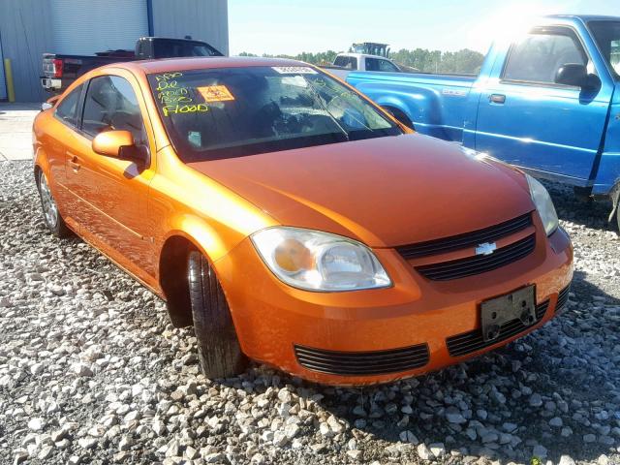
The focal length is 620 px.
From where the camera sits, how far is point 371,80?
704cm

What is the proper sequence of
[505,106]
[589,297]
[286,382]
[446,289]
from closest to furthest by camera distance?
[446,289]
[286,382]
[589,297]
[505,106]

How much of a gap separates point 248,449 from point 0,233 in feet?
13.3

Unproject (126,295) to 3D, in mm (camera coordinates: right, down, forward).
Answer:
(-1226, 424, 4121)

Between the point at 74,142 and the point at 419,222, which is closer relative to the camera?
the point at 419,222

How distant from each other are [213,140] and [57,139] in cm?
184

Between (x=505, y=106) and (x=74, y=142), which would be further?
(x=505, y=106)

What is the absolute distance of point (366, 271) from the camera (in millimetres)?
2400

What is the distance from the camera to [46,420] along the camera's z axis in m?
2.78

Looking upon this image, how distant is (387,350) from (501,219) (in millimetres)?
801

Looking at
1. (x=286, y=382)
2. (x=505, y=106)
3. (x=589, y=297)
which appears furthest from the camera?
(x=505, y=106)

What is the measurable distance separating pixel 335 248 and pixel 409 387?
0.93 metres

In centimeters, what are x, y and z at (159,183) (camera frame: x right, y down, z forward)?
(-75, -24, 306)

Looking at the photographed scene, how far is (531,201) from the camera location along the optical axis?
2918mm

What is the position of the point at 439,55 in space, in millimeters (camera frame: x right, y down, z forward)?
(5654, -7730, 26969)

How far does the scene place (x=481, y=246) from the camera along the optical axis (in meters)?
2.56

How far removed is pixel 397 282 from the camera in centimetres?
237

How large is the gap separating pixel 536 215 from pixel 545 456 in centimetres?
107

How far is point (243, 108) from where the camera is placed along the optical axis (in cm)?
344

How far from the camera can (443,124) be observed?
6.29 meters

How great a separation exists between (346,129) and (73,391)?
6.64 ft

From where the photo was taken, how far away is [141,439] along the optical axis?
2637 millimetres

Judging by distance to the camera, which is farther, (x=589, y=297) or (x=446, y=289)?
(x=589, y=297)
